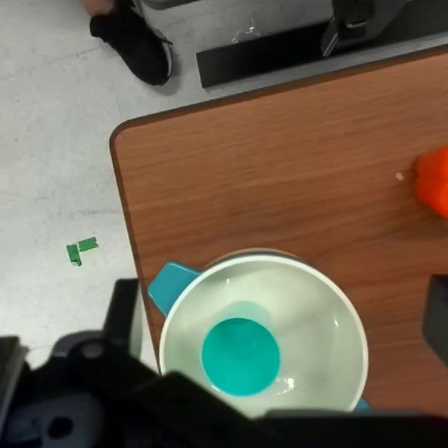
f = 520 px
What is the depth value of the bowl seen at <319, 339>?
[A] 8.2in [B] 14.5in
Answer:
B
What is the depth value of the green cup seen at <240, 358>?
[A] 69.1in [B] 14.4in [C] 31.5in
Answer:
B
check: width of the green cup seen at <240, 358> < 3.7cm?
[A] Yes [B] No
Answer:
B
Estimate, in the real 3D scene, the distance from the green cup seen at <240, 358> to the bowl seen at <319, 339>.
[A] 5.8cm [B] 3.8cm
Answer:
A
